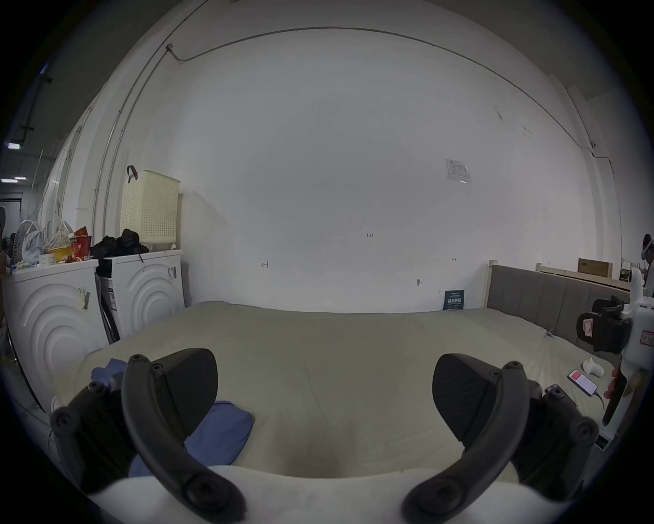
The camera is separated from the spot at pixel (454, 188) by 109 centimetres.
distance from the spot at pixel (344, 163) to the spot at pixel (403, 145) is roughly 44 centimetres
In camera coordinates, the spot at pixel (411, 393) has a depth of 42 centimetres.
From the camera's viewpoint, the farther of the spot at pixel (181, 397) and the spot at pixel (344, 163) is the spot at pixel (344, 163).
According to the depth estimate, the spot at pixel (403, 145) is 107 centimetres from the camera.
